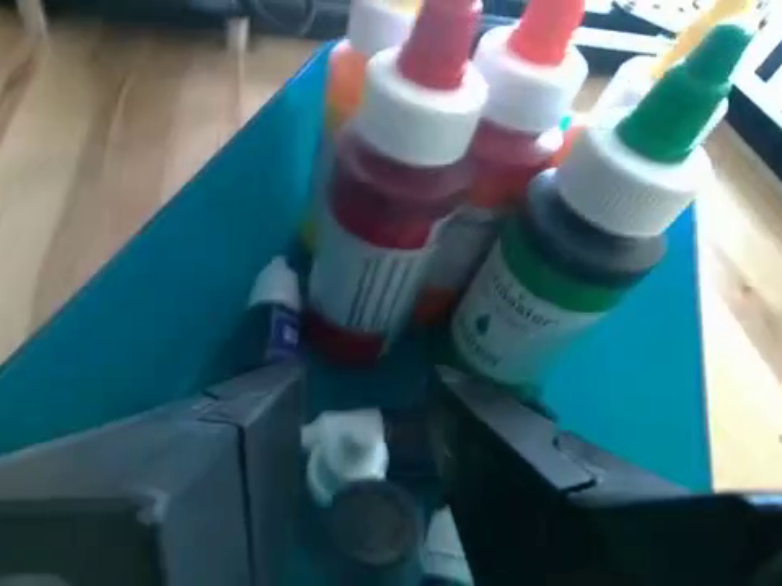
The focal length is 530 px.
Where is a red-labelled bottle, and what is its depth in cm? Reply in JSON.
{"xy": [399, 179], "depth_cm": 12.3}
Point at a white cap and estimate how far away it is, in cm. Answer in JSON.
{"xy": [414, 122], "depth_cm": 11.4}
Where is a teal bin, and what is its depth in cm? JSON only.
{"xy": [118, 357], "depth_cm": 11.7}
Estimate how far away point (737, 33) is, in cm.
9.5
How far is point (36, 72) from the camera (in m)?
0.25
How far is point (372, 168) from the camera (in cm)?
12.4
